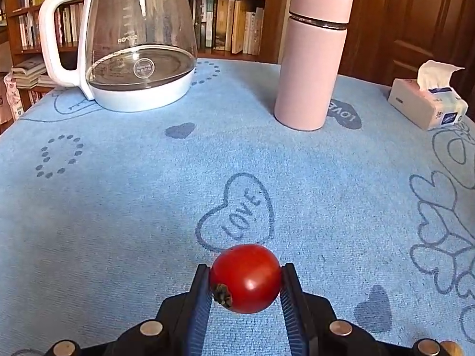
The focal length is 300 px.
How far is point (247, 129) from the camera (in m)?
0.32
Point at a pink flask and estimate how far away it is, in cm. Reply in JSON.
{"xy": [319, 14], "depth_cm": 24.0}
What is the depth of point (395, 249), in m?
0.22
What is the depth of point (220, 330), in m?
0.16
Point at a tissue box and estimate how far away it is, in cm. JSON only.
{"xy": [430, 109], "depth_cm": 36.3}
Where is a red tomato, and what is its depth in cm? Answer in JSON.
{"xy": [244, 279], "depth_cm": 10.7}
